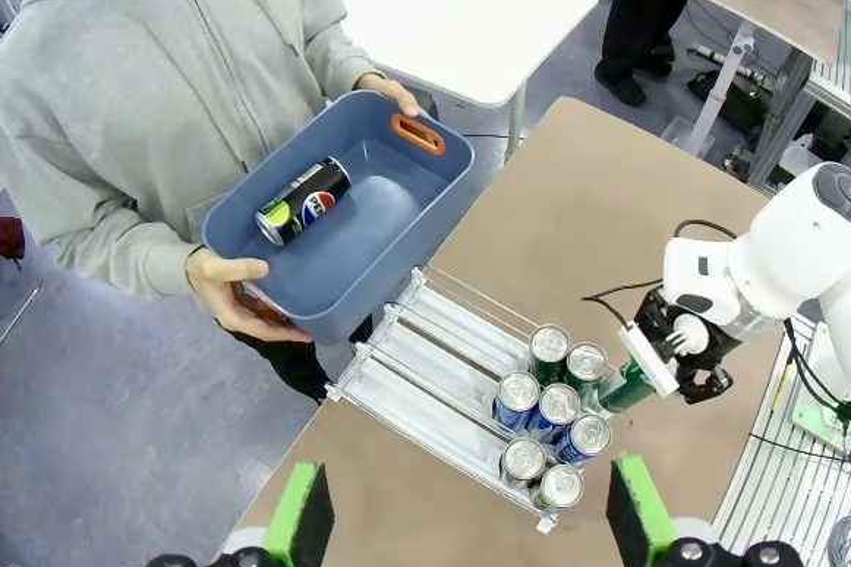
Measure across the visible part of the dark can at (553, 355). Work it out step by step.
Actual span ≈ 4.5 cm
Edge pixels: (531, 355), (566, 356)
Span in pixels = √((566 − 531)² + (356 − 355)²) = 35 px
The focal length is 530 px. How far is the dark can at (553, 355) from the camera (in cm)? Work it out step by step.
Depth = focal length × actual span / span in pixels = 530 × 4.5 / 35 = 68.1 cm
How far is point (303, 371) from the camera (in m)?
1.203
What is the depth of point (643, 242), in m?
0.897
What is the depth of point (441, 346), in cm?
80.7
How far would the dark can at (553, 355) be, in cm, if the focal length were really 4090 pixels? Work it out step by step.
Depth = focal length × actual span / span in pixels = 4090 × 4.5 / 35 = 525.9 cm
